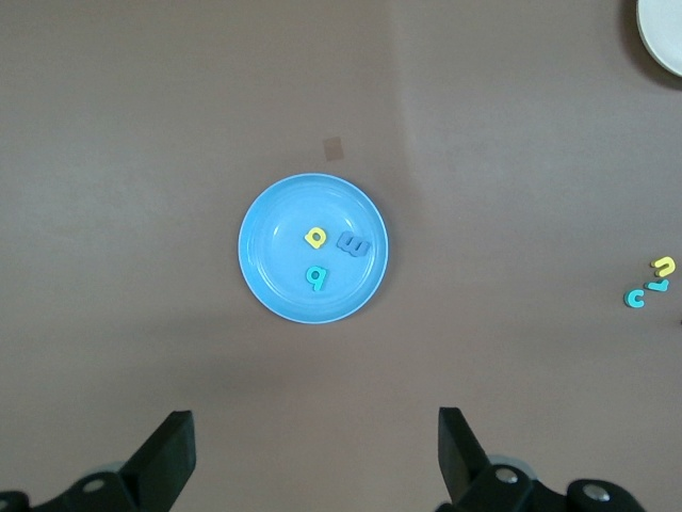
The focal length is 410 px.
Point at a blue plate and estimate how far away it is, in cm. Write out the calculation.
Pixel: (309, 285)
Endpoints: (239, 249), (388, 249)
Apparent span = 388 - 239 = 149 px
Real span: about 19.7 cm
Depth = focal length * real span / apparent span = 410 * 19.7 / 149 = 54.2 cm
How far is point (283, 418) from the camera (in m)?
0.587
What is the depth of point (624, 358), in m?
0.570
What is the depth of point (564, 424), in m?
0.579
